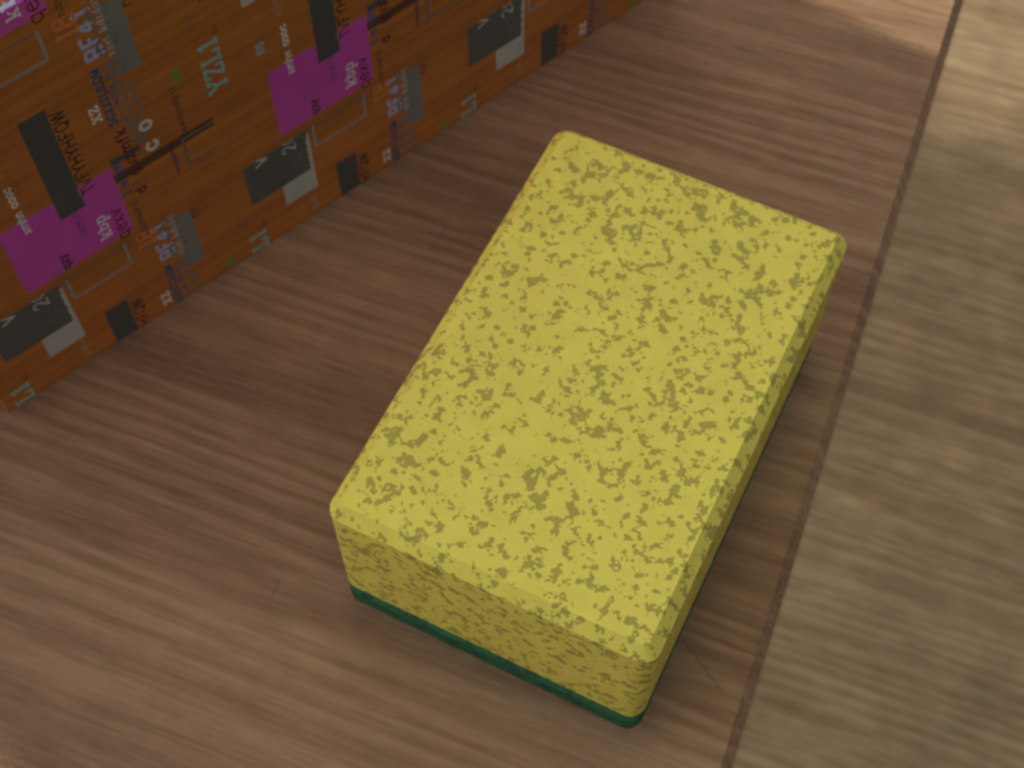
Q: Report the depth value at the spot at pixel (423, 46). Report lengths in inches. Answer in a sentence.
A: The spot at pixel (423, 46) sits about 11.0 inches away.
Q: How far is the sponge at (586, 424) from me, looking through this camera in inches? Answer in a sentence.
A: That's 9.0 inches.
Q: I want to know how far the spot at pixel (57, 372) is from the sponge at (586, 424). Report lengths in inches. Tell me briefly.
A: Around 4.3 inches.
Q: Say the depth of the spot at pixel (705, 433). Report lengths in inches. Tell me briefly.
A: Roughly 9.0 inches.
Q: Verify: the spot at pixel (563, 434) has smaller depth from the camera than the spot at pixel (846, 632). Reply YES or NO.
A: YES
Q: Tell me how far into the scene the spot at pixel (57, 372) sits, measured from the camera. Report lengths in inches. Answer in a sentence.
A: The camera is 10.8 inches from the spot at pixel (57, 372).
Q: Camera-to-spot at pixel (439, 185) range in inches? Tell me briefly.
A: About 11.8 inches from the camera.
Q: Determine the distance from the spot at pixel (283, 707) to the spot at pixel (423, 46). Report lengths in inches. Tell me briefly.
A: Straight line: 5.1 inches.
